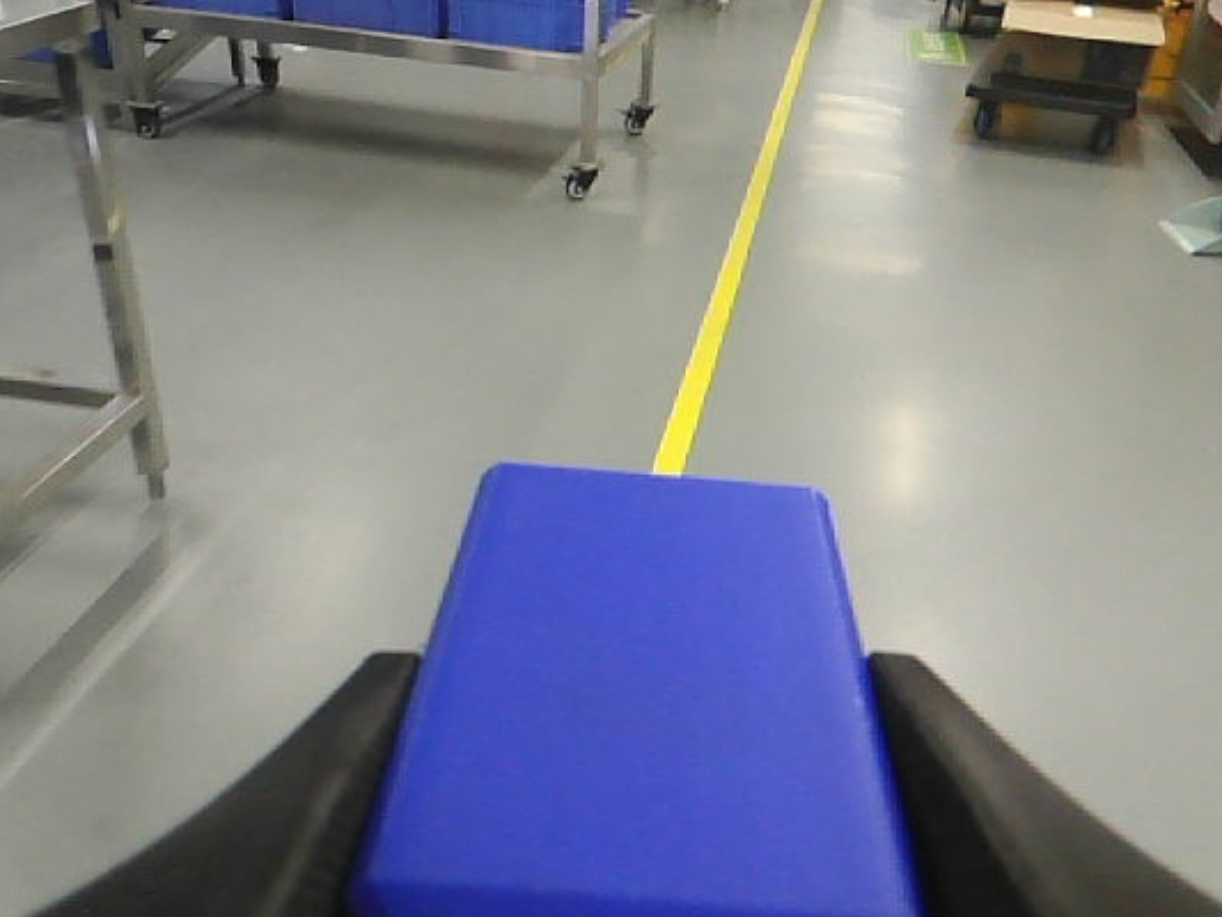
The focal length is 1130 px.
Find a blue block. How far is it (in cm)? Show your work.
Location: (636, 835)
Endpoints: (397, 753), (883, 753)
Size in the image = 883 - 397 = 486 px
Actual size ≈ 4.3 cm
Depth = focal length · actual size / size in the image = 1130 · 4.3 / 486 = 10.0 cm
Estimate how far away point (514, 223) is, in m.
3.07
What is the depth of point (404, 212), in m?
3.08
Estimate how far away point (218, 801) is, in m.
0.10
